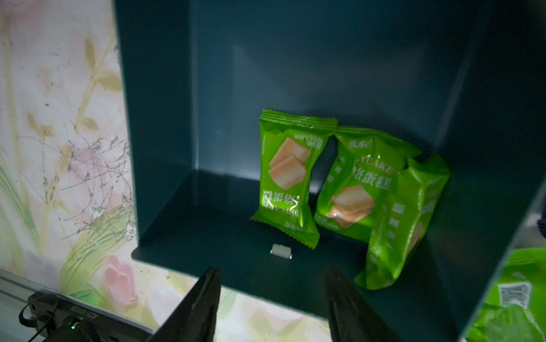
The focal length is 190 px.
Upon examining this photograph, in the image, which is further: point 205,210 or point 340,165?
point 205,210

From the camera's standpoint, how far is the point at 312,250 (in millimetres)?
138

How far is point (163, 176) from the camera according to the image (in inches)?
5.52

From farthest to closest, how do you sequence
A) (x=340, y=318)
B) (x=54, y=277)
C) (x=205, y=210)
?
(x=54, y=277) → (x=205, y=210) → (x=340, y=318)

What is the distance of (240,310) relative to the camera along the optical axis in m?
0.203

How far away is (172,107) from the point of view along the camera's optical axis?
0.460 ft

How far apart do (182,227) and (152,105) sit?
8.6 centimetres

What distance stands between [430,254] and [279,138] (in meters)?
0.113

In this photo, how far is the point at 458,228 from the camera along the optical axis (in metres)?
0.098

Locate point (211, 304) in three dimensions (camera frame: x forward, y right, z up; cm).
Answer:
(8.4, -2.6, -5.5)

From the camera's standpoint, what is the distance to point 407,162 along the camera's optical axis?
0.104 m

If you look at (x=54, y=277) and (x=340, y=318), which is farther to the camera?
(x=54, y=277)

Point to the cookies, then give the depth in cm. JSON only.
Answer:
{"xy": [287, 177], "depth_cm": 13.3}

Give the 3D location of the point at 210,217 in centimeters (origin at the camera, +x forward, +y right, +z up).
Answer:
(16.6, -5.1, -3.9)

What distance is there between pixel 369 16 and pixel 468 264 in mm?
137

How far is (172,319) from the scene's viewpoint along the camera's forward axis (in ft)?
0.203

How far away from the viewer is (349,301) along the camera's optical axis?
0.072 metres

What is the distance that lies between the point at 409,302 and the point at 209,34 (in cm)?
20.9
